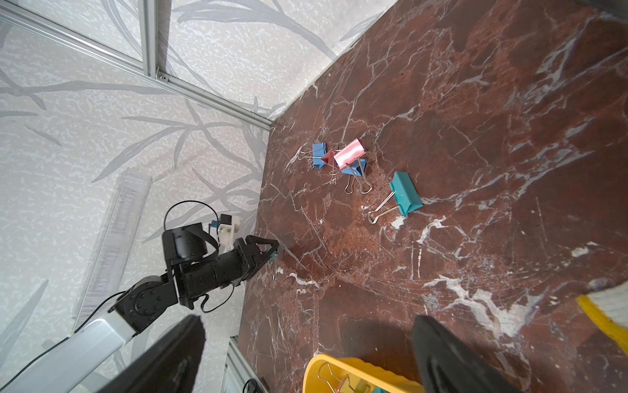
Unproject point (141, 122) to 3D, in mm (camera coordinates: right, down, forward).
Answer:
(-499, -212, 667)

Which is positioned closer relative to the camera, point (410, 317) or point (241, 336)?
point (410, 317)

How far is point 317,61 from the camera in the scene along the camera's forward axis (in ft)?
1.915

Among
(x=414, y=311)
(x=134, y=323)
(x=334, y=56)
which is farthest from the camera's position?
(x=334, y=56)

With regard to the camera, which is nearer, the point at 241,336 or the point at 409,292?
the point at 409,292

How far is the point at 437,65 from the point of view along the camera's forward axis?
29.9 centimetres

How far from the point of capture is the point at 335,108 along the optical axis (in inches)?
19.05

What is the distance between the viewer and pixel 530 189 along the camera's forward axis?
198 millimetres

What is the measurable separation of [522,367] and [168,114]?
0.898 meters

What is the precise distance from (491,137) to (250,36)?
1.807 feet

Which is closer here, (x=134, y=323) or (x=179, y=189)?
(x=134, y=323)

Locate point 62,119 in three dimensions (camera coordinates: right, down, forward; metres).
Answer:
(-0.637, -0.191, 0.575)

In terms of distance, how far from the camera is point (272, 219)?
64.7 cm

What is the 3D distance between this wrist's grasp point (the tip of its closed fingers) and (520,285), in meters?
0.209

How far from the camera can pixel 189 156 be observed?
2.393ft

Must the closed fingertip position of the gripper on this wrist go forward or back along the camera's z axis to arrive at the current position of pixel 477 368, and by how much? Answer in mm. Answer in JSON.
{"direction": "back", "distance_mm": 31}

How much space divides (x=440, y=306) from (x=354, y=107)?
33.8cm

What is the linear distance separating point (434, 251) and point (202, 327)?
25.0cm

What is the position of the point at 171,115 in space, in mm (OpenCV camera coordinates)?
(-434, -248, 713)

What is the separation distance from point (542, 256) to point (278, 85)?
0.690 metres

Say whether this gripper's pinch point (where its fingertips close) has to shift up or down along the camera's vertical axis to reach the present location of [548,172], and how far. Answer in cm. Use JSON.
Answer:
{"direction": "up", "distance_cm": 7.1}

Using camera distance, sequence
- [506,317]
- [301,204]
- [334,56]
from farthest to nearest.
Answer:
[334,56]
[301,204]
[506,317]

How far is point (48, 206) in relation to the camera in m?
0.547

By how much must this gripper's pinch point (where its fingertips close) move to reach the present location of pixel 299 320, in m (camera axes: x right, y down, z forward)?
(-0.014, 0.178, 0.347)

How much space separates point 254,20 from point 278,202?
0.413 metres

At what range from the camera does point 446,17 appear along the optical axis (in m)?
0.302

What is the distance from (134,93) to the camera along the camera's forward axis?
0.663m
